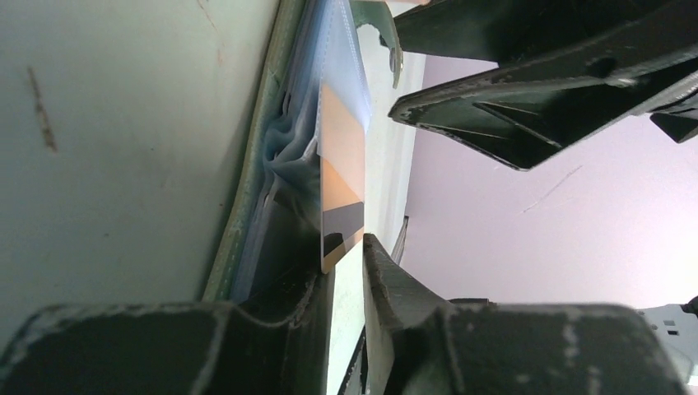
Input: Compare the spot at <577, 58> with the spot at <517, 142>: which one is closer to the camera?
Output: Pretty sure it's the spot at <577, 58>.
Input: Estimate the real-world distance between the spot at <231, 160> and the spot at <349, 156>. Round it.
Output: roughly 6 cm
Input: Checking: how far is the spot at <349, 156> from my camera right now? Round it.
Output: The camera is 14 cm from the spot at <349, 156>.
Input: the camera and the spot at <555, 202> less than 100 cm apart?
Output: Yes
Input: When you look at this picture and think about how far things are from the camera, which would you say is nearer, the spot at <327, 38> or the spot at <630, 223>?
Output: The spot at <327, 38>.
Input: the depth at the spot at <231, 160>? Round it.
Output: Approximately 9 cm.
